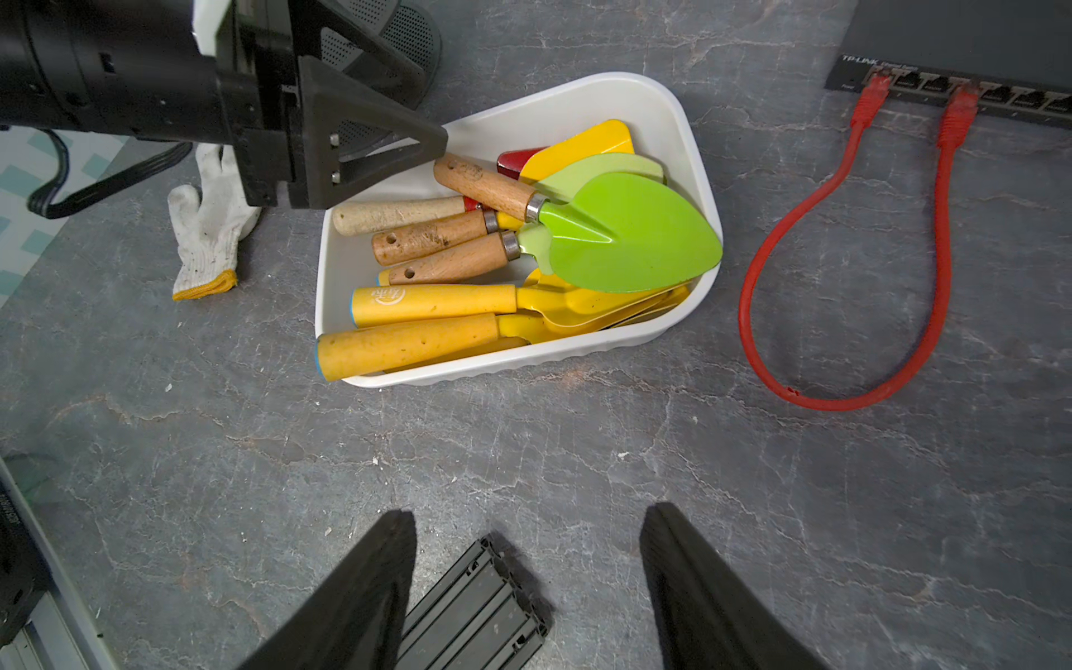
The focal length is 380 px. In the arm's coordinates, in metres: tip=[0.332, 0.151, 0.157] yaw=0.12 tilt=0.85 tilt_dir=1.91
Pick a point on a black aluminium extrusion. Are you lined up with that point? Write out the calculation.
Black aluminium extrusion: at (481, 609)
Where the gripper would land, going straight down: (588, 503)
Offset right in the image ≈ -0.062 m
Offset up in the image ≈ -0.053 m
Image right, in the arm's axes = (cos(yaw), sin(yaw)) = (cos(0.12), sin(0.12)) = (0.993, 0.120)
Image up, in the arm's axes = (-sin(yaw), cos(yaw)) = (-0.120, 0.993)
Move = offset right * image right + offset up * image up = -0.062 * (0.993, 0.120) + (-0.053) * (-0.120, 0.993) = (-0.055, -0.060) m
Target = tip + move = (0.332, 0.151) + (-0.055, -0.060) = (0.277, 0.091) m
Distance to move = sqrt((-0.055)^2 + (-0.060)^2) = 0.081 m
Lined up (within 0.02 m)? 0.081 >= 0.02, so no
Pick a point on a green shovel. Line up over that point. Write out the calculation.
Green shovel: at (626, 238)
Where the gripper would land, going straight down: (588, 503)
Offset right in the image ≈ 0.033 m
Offset up in the image ≈ 0.135 m
Image right, in the arm's axes = (cos(yaw), sin(yaw)) = (cos(0.12), sin(0.12)) = (0.993, 0.120)
Image up, in the arm's axes = (-sin(yaw), cos(yaw)) = (-0.120, 0.993)
Move = offset right * image right + offset up * image up = 0.033 * (0.993, 0.120) + 0.135 * (-0.120, 0.993) = (0.017, 0.138) m
Target = tip + move = (0.332, 0.151) + (0.017, 0.138) = (0.349, 0.289) m
Distance to move = sqrt(0.017^2 + 0.138^2) = 0.139 m
Lined up before moving (within 0.02 m)? 0.139 >= 0.02, so no
